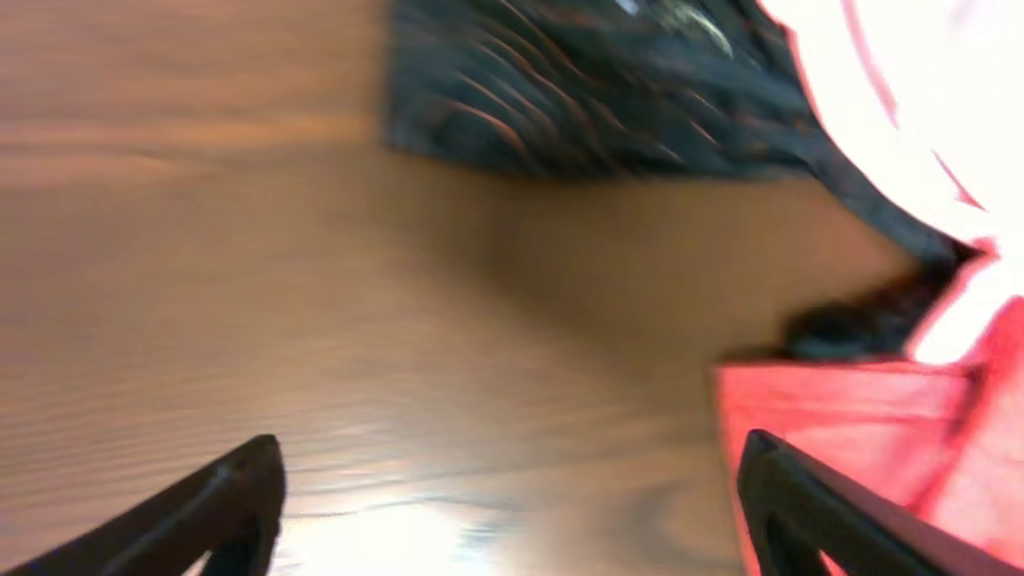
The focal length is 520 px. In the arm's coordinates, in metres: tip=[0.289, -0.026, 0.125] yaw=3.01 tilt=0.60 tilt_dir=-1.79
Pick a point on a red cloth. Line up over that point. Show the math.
Red cloth: pixel (908, 424)
Spot straight below the gripper: (488, 416)
Error right in the image ≈ 0.191 m
Error up in the image ≈ -0.003 m
Image right, in the arm's axes = (cos(yaw), sin(yaw)) = (cos(3.01), sin(3.01)) = (-0.991, 0.131)
Image up, in the arm's axes = (-sin(yaw), cos(yaw)) = (-0.131, -0.991)
Move = error right × image right + error up × image up = 0.191 × (-0.991, 0.131) + (-0.003) × (-0.131, -0.991) = (-0.189, 0.028) m
Goal = tip + move = (0.289, -0.026) + (-0.189, 0.028) = (0.100, 0.002) m
Length of the move = √((-0.189)² + 0.028²) = 0.191 m
Lined up before the move (within 0.02 m)? 0.191 ≥ 0.02, so no
